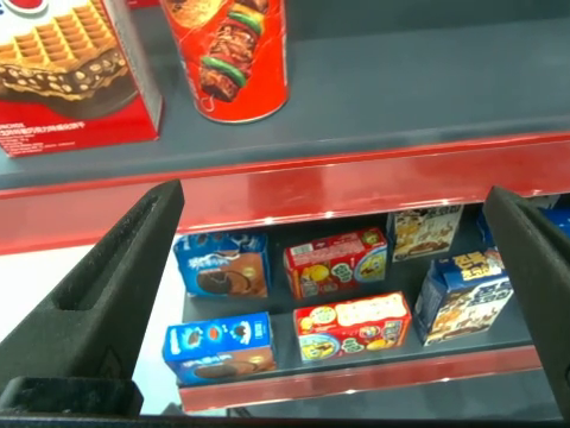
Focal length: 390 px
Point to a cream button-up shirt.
not found
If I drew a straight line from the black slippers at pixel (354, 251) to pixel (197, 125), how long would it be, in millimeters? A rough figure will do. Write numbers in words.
black slippers not found
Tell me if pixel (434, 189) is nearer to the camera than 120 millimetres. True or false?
false
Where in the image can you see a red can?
(229, 54)
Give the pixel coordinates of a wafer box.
(54, 65)
